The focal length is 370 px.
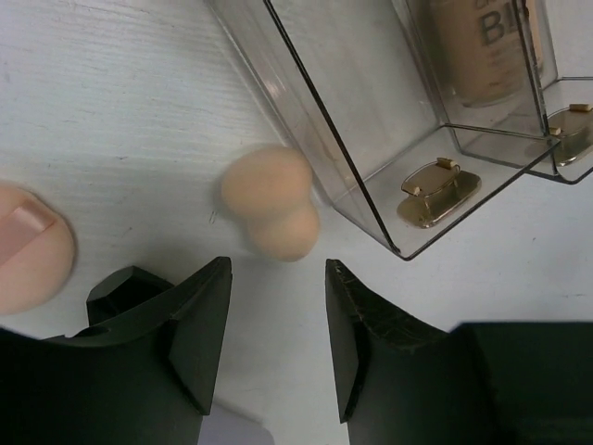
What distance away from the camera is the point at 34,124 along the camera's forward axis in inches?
5.68

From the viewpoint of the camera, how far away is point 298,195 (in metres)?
0.154

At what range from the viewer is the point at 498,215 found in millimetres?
237

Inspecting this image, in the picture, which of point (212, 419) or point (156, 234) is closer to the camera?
point (156, 234)

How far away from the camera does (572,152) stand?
0.571 ft

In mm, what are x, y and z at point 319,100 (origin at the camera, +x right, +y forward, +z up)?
(9, 111, 38)

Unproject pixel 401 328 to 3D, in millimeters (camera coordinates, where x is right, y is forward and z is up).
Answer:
(24, 76, -22)

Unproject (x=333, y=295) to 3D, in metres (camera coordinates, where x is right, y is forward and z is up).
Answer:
(0.015, 0.123, -0.023)

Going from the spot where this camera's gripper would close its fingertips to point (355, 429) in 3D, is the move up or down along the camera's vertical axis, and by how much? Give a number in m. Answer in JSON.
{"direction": "down", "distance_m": 0.030}

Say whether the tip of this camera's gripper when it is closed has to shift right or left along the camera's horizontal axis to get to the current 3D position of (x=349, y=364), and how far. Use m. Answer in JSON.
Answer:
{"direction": "right", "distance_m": 0.020}

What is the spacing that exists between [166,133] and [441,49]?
13.4 cm

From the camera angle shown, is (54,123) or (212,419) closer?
(54,123)

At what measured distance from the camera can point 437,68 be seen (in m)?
0.182

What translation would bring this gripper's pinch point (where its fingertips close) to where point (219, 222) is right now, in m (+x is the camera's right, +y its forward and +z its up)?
(-0.030, 0.031, 0.019)

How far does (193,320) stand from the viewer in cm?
9.7

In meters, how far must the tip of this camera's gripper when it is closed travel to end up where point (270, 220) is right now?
0.021

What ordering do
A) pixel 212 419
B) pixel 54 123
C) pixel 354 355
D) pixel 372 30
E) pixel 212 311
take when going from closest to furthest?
pixel 354 355
pixel 212 311
pixel 54 123
pixel 372 30
pixel 212 419

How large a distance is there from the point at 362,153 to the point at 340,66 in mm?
45

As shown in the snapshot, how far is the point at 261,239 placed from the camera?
0.538 ft

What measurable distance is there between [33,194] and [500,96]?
0.676 ft

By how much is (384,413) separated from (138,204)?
0.461 feet

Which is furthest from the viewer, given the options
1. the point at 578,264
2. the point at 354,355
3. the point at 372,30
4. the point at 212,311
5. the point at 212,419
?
the point at 578,264

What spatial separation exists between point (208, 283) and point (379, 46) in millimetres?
141

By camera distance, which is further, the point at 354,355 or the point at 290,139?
the point at 290,139

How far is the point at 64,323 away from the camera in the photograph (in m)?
0.174

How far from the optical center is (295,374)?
228mm

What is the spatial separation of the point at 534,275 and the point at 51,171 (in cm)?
31.0
